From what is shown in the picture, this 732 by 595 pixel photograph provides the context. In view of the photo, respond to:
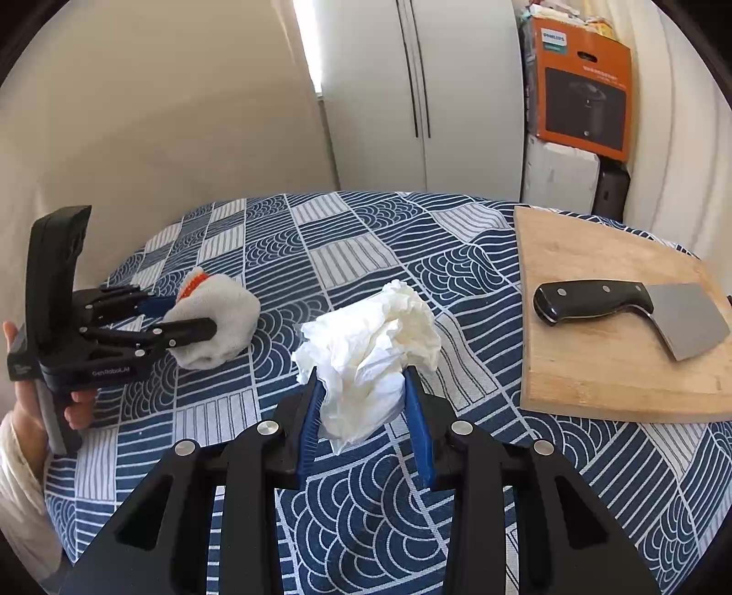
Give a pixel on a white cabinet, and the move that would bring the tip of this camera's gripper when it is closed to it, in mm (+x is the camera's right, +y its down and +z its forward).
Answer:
[421, 100], offset (295, -996, 907)

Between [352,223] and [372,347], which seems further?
[352,223]

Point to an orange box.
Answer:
[580, 86]

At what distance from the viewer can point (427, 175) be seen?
1.31 m

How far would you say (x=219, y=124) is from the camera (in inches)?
21.16

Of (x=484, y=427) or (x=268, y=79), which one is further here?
(x=268, y=79)

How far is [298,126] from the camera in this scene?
32.17 inches

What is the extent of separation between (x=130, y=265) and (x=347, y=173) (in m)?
1.29

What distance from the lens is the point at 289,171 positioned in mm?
830

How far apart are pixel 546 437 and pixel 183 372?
270mm

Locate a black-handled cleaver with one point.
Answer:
(602, 297)

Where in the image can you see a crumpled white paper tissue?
[371, 348]

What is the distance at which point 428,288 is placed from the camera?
0.23 meters

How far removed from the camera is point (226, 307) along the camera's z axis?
199mm

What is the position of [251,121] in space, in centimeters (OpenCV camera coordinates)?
(-30.1, -52.2, 62.9)

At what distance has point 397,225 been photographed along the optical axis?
0.31 metres

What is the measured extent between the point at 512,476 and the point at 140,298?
0.27 m

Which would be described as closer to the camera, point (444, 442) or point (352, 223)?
point (444, 442)

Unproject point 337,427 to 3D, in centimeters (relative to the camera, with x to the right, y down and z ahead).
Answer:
(-0.8, 4.9, 10.8)

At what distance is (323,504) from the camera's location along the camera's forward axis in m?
0.12

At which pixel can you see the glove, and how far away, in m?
(235, 313), 0.203 m

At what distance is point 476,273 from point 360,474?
18.6 centimetres

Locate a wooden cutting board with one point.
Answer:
(613,328)
